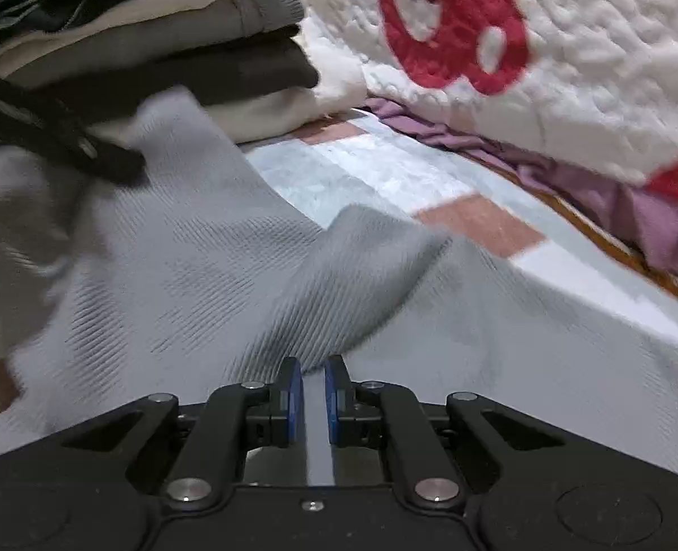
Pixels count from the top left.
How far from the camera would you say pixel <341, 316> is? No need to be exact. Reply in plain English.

16 cm from the camera.

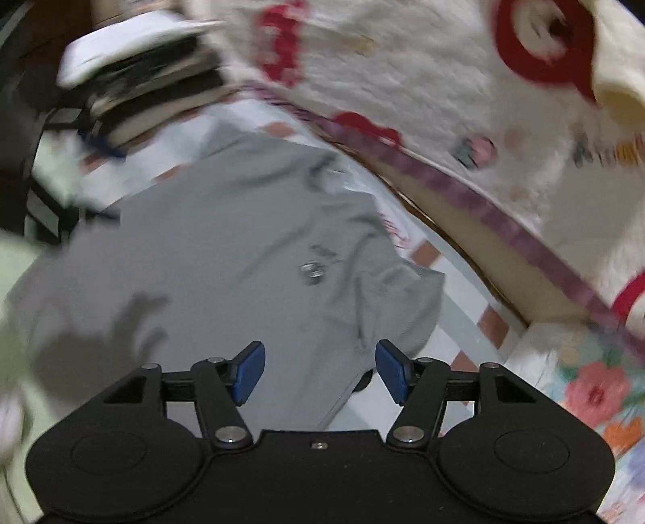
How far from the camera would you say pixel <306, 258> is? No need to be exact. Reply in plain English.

48 cm from the camera.

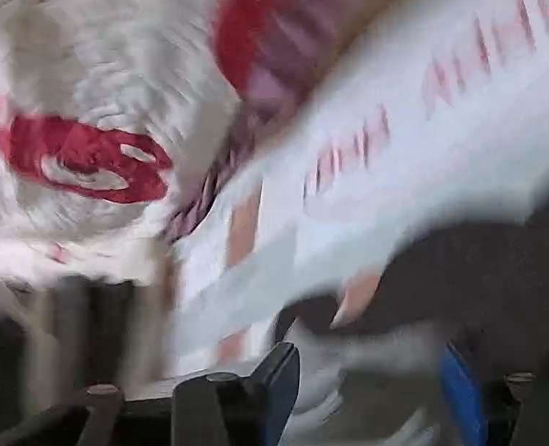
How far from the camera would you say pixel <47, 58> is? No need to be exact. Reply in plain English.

46 cm from the camera.

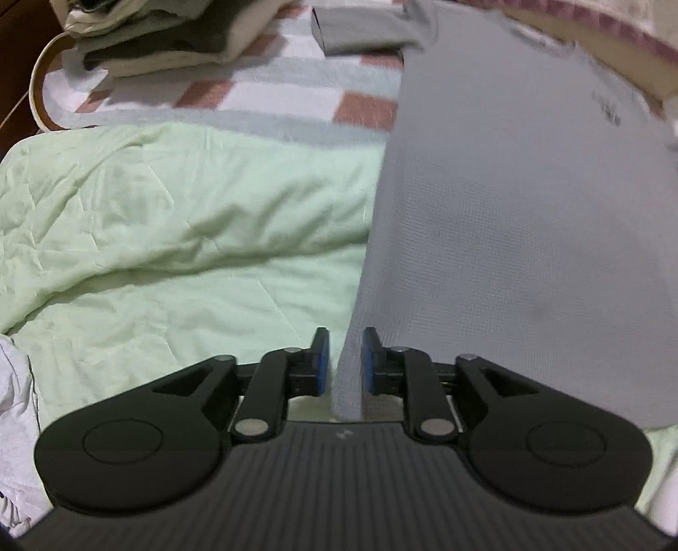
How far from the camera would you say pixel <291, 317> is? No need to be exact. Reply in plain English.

22 cm from the camera.

